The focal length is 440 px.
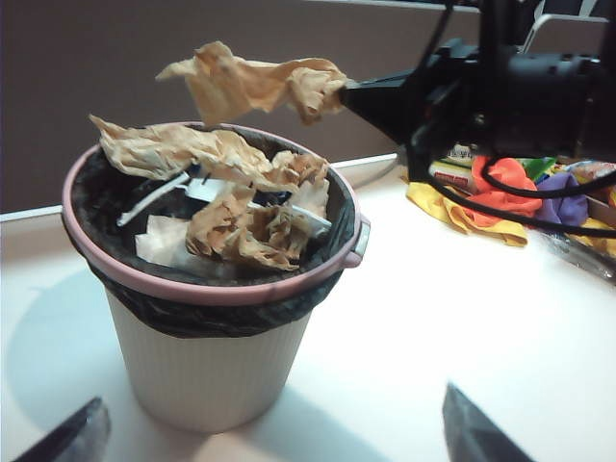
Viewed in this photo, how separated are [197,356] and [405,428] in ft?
0.951

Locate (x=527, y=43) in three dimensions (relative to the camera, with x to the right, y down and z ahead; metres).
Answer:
(0.510, -0.454, 1.057)

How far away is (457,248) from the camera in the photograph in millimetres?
833

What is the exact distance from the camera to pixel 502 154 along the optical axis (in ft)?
0.876

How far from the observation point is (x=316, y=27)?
2.351ft

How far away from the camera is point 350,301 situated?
0.672 meters

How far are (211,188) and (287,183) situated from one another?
7.0 cm

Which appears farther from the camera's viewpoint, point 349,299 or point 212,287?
point 349,299

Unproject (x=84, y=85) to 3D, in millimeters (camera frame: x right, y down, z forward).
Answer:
(-311, -197, 589)

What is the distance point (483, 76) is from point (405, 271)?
53.2 cm

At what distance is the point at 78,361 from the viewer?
51.8cm

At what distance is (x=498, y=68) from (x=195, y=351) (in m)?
0.301

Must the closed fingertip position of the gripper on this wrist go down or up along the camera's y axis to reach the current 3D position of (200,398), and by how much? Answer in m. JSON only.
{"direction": "down", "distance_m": 0.122}

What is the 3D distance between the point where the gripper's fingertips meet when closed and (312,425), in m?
0.453

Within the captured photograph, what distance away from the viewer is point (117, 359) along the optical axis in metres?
0.530

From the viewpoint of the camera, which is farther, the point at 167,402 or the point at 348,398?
the point at 348,398

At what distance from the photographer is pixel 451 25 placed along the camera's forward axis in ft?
2.935

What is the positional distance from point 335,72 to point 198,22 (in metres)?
0.395

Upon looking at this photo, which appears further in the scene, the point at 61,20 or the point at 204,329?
the point at 61,20

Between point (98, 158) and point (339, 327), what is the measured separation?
388 mm

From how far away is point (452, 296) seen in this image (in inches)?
28.47

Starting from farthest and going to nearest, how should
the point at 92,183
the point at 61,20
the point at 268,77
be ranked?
the point at 61,20, the point at 92,183, the point at 268,77

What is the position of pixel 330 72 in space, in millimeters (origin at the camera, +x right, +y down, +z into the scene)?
(10, -113, 311)

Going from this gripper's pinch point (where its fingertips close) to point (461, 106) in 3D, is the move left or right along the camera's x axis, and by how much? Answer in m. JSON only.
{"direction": "right", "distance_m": 0.094}

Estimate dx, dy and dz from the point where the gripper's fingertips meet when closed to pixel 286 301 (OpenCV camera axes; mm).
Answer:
(-12, 12, 221)

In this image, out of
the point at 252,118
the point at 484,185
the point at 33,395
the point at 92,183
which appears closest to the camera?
the point at 92,183

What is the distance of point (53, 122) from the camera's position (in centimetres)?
60.0
